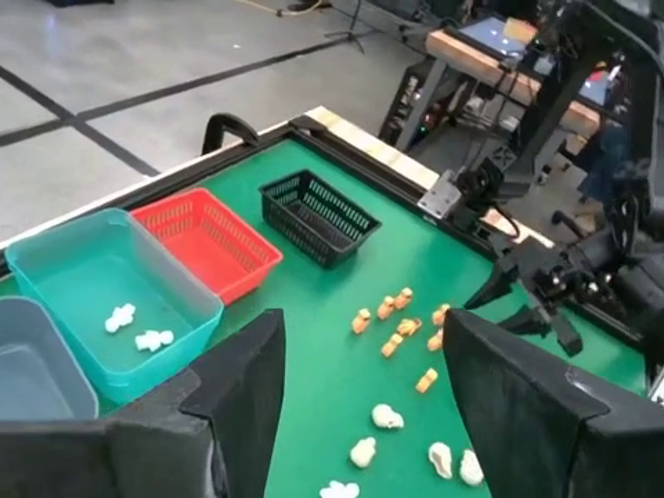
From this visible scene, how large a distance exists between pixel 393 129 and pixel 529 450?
298.8cm

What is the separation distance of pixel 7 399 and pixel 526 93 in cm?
192.3

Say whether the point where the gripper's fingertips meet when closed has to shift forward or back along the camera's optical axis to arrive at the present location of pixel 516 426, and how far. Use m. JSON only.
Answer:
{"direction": "back", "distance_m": 0.036}

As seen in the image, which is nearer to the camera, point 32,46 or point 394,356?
point 394,356

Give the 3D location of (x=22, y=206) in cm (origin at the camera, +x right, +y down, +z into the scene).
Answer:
(-115.1, -15.7, 163.7)

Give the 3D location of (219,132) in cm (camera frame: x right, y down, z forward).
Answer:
(-19.8, -20.5, 78.7)

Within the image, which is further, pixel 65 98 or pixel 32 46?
pixel 32 46

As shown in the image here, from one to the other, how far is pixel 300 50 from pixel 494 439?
4.139 metres

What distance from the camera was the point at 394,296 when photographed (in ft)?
2.092

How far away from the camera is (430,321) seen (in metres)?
0.624

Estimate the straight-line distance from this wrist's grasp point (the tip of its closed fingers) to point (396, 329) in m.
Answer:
0.495

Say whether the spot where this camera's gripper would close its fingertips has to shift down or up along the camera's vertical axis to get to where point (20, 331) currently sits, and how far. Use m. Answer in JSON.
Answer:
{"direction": "down", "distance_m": 0.055}

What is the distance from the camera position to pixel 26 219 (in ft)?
5.248

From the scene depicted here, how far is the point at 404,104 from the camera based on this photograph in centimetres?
282.8

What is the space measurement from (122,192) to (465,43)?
1828 millimetres

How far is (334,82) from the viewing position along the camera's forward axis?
3.539 m

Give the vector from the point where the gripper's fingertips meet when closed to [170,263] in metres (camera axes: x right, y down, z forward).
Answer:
(-0.181, -0.005, 0.369)

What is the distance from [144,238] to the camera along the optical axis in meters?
0.489

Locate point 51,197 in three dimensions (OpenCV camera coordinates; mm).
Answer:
(-1092, -202, 1719)

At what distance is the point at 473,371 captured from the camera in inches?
3.50

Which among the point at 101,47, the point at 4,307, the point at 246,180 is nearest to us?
the point at 4,307

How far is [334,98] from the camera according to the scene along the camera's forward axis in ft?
10.866

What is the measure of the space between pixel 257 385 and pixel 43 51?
309.7cm

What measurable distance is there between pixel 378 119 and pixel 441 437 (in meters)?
3.027

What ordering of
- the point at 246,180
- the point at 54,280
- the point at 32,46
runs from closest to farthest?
the point at 54,280, the point at 246,180, the point at 32,46

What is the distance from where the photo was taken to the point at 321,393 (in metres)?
0.488

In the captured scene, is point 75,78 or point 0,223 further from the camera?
point 75,78
